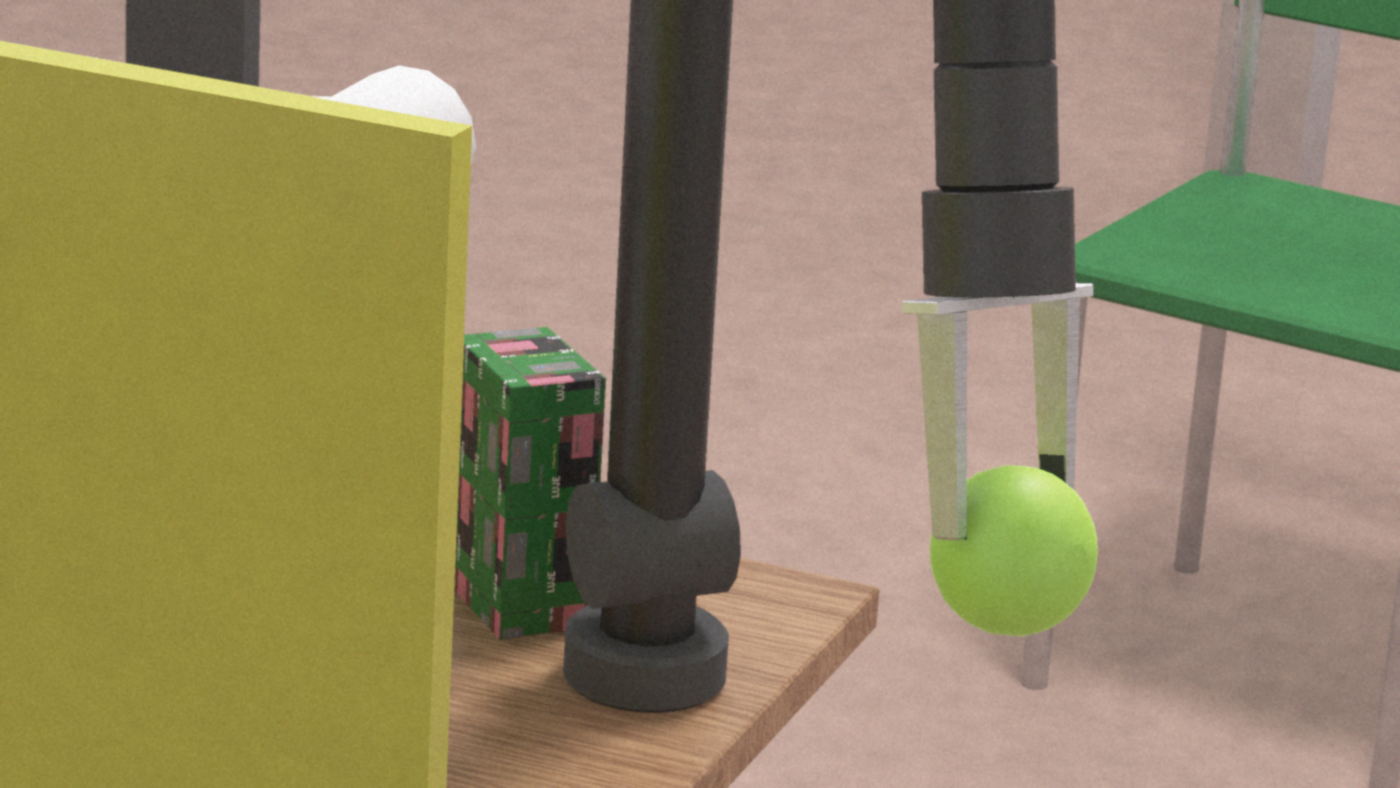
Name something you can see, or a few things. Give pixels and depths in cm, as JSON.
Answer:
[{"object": "box", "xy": [523, 476], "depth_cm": 216.9}]

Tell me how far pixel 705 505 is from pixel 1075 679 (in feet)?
5.610

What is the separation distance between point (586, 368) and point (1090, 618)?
71.30 inches

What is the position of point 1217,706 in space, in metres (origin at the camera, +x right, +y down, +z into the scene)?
(0.527, 0.318, 3.718)

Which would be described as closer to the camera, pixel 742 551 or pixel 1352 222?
pixel 1352 222

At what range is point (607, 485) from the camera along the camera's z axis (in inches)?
82.97

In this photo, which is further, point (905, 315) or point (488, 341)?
point (905, 315)

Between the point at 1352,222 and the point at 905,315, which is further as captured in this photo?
the point at 905,315

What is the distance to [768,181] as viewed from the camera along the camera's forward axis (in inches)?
208.69

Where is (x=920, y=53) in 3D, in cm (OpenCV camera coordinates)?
(36.3, -56.1, 601.1)

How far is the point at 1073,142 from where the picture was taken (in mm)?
5581

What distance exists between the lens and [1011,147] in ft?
5.525

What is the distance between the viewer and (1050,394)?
1.755 m

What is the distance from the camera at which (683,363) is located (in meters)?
2.066

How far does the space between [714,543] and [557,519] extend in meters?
0.126

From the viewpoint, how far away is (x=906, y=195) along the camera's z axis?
5.277 m

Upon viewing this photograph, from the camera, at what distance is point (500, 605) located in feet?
7.197

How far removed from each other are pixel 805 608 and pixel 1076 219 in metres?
3.008
